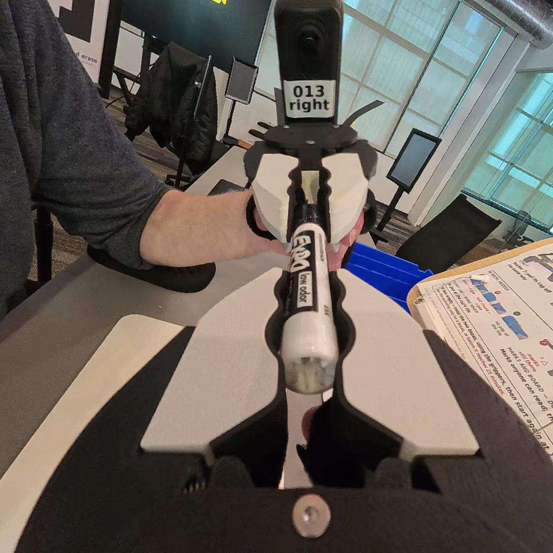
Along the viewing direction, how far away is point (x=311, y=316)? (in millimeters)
95 mm.
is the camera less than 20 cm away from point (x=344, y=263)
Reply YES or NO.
NO.
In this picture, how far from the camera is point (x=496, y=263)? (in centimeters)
38.9 cm.
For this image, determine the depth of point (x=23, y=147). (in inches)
13.2 in.
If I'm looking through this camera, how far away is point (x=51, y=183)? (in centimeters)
38.6 cm.
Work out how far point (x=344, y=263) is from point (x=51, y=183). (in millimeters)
332 mm.
